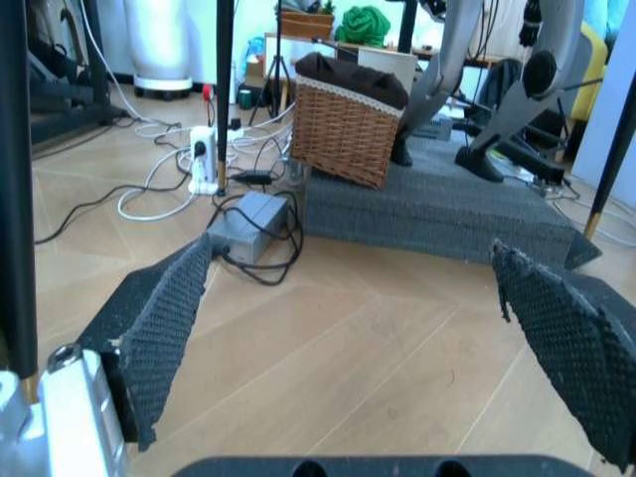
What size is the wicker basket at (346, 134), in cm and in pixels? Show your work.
Physical size ≈ 28.2 cm
Edges: (294, 119), (391, 147)
Size in pixels = sqrt((391 - 294)^2 + (147 - 119)^2) = 101 px
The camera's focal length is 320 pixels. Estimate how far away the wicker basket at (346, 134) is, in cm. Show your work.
Depth = focal length * physical size / size in pixels = 320 * 28.2 / 101 = 89.3 cm
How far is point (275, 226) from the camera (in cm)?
91.3
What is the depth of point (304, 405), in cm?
52.1
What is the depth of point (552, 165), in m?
1.20
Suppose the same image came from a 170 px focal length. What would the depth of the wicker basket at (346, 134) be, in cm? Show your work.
Depth = focal length * physical size / size in pixels = 170 * 28.2 / 101 = 47.5 cm
